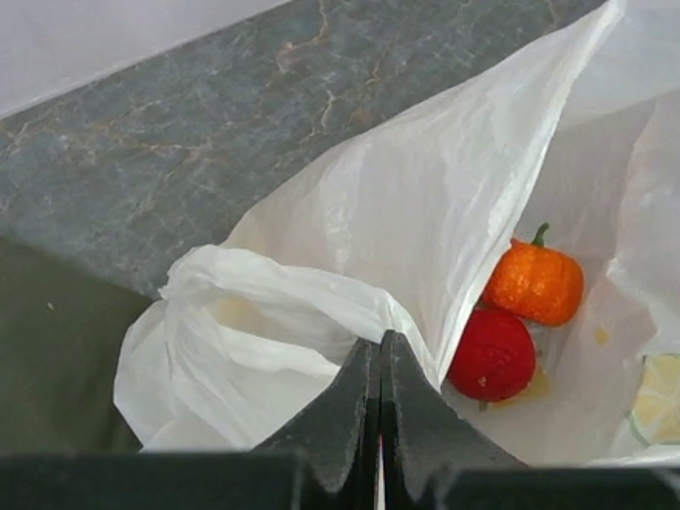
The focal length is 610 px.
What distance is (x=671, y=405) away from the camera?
29.3 cm

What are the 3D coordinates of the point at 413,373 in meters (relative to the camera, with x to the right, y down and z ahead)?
(0.014, 0.023, 0.116)

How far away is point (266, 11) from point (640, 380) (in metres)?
0.449

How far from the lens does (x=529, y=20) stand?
61.1 centimetres

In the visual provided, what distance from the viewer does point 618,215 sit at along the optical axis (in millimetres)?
345

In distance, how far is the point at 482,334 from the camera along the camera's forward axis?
0.408m

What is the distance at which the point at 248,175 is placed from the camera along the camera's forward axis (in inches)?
19.48

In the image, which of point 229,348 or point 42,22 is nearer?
point 229,348

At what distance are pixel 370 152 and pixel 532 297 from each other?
0.546 feet

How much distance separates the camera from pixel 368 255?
0.289m

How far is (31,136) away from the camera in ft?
1.586

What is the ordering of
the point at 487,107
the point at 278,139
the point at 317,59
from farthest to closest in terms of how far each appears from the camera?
the point at 317,59 > the point at 278,139 > the point at 487,107

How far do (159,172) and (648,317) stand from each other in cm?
36.5

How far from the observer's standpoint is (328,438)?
3.33 inches

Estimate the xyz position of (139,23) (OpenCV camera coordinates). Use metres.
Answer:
(-0.159, -0.184, 0.500)

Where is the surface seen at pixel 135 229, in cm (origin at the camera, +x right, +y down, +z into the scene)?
(-15.1, -1.9, 46.4)

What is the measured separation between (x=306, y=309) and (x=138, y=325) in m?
0.269

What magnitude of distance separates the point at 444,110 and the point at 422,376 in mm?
194

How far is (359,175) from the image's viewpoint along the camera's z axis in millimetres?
307

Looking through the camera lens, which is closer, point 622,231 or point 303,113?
point 622,231

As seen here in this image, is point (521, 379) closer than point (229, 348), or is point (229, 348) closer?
point (229, 348)

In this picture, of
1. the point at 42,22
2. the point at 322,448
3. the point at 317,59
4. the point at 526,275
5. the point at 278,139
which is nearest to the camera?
the point at 322,448
